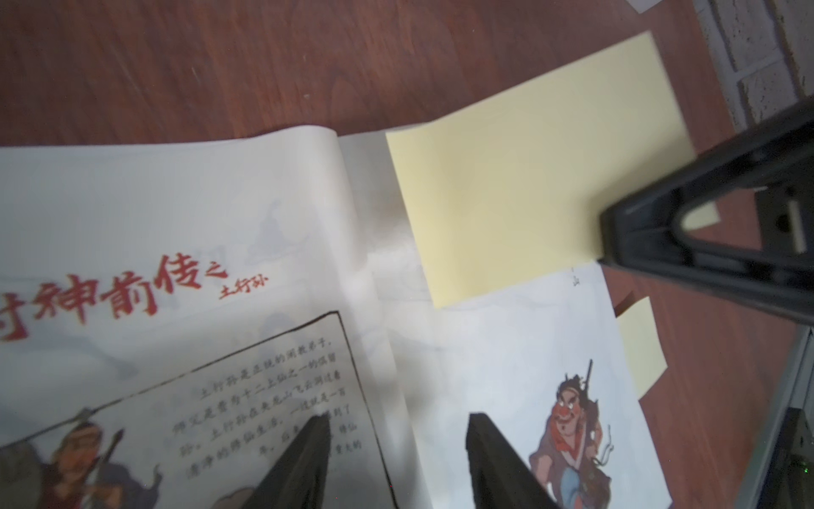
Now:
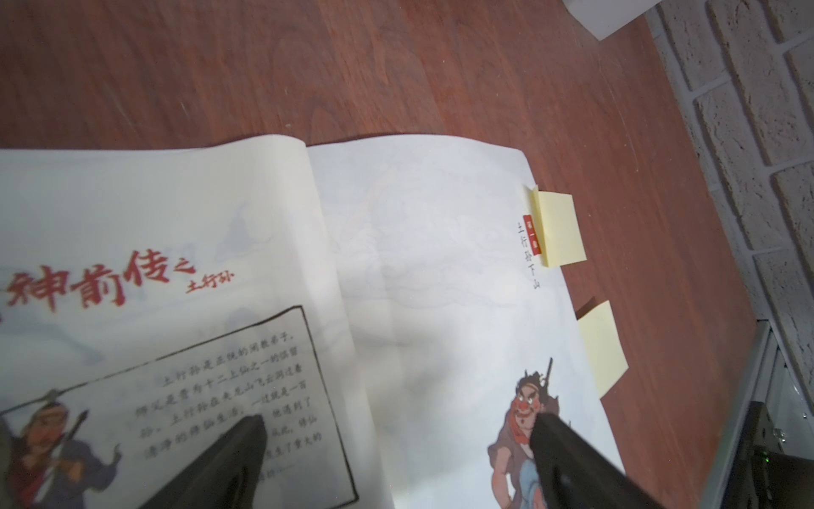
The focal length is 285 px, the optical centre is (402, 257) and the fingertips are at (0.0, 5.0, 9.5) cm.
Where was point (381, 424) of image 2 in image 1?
[420, 433]
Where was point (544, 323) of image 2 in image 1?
[584, 322]
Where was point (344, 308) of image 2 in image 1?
[381, 313]
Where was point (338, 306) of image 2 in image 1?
[376, 311]
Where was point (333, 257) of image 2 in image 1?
[368, 257]
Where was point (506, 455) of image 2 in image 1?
[547, 464]
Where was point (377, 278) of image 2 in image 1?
[413, 279]
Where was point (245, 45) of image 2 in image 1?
[261, 6]
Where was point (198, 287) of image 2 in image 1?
[231, 293]
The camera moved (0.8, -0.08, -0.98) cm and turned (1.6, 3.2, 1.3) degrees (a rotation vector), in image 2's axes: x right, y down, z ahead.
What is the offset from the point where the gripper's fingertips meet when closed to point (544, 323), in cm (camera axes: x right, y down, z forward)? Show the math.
Same point in image 1: (584, 322)
Lens distortion: small
With the camera's turn undone = (584, 322) rotated by (-1.6, -3.2, -1.3) degrees = (565, 324)
Parallax in x = 565 − 544 = 21 px
Pixels from centre = 565 − 402 = 163 px
Depth = (focal length × move right − pixels from centre × move ahead) ÷ parallax = (285 × 0.8 − 163 × (-0.98)) ÷ 21 = (228 − (-159.74)) ÷ 21 = 387.74 ÷ 21 = 18.5 cm
Right of the camera ≈ 9.3 cm
Down from the camera ≈ 4.0 cm
From the fingertips = (right, down, depth) − fingertips = (9.3, 4.0, 18.5) − (0.0, 5.0, 9.5) = (9.3, -1.0, 9.0) cm
If I closed now, would that point be between the fingertips? no
